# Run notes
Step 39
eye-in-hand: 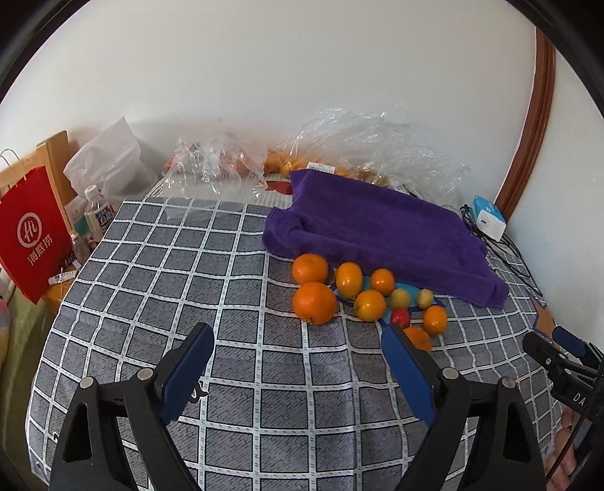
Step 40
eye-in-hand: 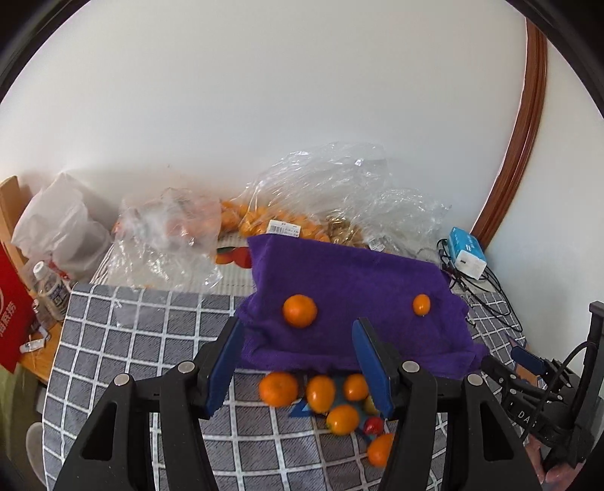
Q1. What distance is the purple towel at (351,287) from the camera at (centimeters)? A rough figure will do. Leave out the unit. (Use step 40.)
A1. 36

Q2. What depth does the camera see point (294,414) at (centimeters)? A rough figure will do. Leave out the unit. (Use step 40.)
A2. 21

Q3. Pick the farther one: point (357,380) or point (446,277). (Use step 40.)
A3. point (446,277)

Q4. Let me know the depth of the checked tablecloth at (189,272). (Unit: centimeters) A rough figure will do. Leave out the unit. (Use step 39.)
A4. 25

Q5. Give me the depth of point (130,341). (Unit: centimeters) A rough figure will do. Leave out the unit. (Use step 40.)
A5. 22

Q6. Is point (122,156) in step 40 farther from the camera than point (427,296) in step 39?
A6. yes

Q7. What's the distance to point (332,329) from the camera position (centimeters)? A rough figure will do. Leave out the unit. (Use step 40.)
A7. 30

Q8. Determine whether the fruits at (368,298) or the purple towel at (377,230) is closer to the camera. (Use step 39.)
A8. fruits

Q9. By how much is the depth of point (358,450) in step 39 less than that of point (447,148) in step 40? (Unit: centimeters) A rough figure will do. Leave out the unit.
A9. 29

